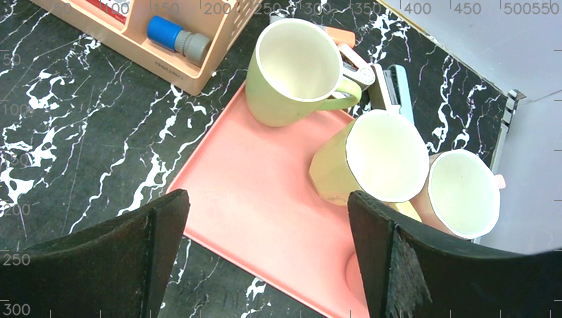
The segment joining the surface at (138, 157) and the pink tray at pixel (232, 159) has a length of 4 inches.
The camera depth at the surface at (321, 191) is 12 inches.
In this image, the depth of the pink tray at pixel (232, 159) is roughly 13 inches.
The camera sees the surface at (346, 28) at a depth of 16 inches.
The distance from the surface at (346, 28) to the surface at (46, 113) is 15 inches.
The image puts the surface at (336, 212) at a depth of 13 inches.
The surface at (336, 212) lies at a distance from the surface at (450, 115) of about 10 inches.
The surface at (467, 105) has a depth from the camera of 18 inches.
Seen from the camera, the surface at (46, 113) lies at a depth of 11 inches.
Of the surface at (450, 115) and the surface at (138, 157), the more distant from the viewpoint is the surface at (450, 115).
